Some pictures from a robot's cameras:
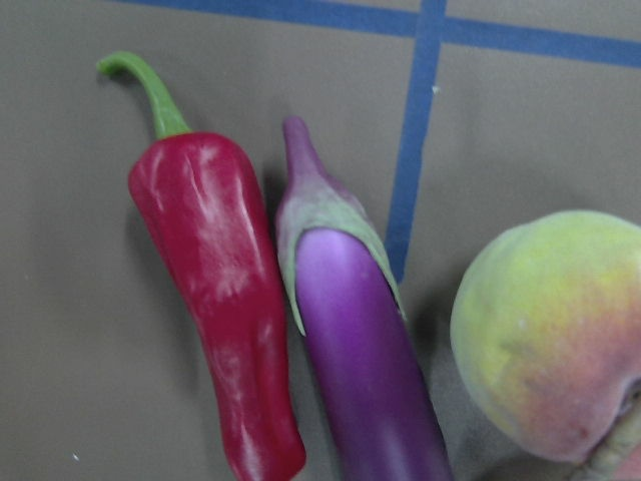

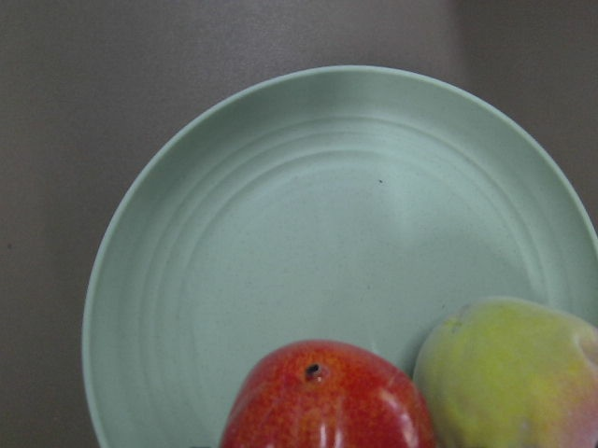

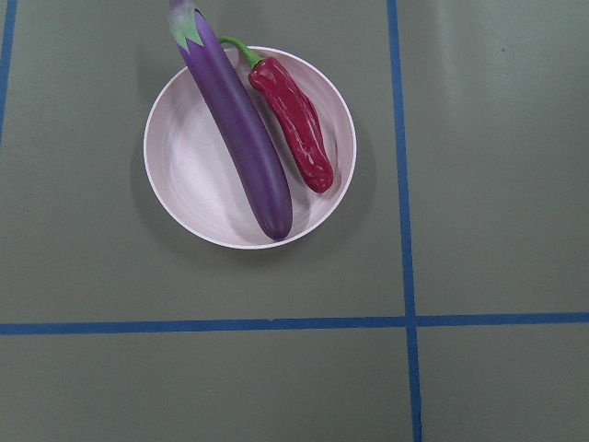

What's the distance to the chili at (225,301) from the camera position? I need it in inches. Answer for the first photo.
6.1
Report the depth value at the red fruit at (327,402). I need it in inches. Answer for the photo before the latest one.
5.5
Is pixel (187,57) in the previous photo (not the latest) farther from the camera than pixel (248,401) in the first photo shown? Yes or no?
yes
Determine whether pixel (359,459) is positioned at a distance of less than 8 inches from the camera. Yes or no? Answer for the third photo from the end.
yes
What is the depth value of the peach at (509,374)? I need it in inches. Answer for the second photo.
5.6
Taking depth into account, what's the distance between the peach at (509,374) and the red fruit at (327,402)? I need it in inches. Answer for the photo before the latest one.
2.4
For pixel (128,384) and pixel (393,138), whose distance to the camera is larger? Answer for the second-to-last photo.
pixel (393,138)
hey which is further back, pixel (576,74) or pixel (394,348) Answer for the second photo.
pixel (576,74)
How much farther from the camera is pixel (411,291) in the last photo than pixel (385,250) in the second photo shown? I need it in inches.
8.4
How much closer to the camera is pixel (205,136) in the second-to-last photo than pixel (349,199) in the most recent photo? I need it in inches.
9.6
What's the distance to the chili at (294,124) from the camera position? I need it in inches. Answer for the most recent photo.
15.7
